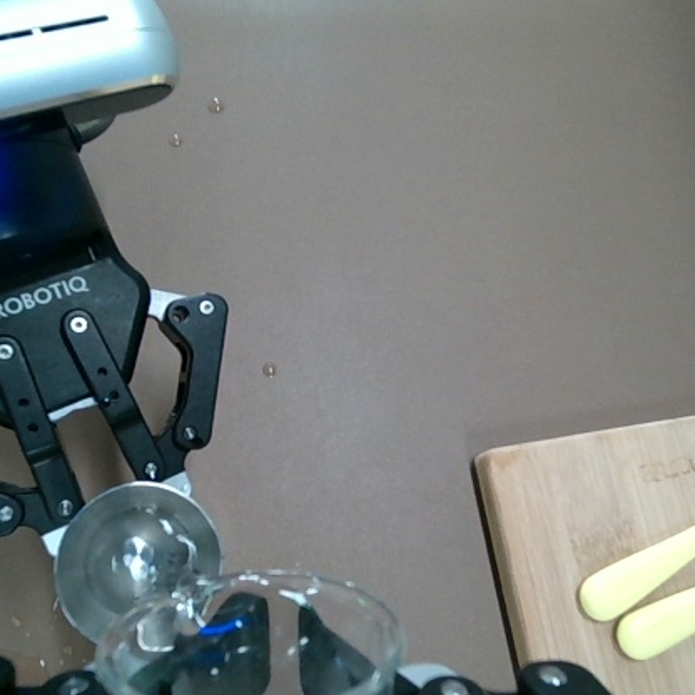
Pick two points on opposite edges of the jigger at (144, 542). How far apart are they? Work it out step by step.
True size ≈ 4.8 cm
Edges: (57, 593), (202, 509)
Size in the image = √((202 − 57)² + (593 − 509)²) = 168 px
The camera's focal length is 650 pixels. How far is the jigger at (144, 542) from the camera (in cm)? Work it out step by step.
Depth = focal length × true size / size in the image = 650 × 4.8 / 168 = 18.6 cm
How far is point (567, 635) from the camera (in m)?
0.314
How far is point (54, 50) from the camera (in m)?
0.151
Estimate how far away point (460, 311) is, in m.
0.369
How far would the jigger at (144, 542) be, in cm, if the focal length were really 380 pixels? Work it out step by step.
Depth = focal length × true size / size in the image = 380 × 4.8 / 168 = 10.9 cm
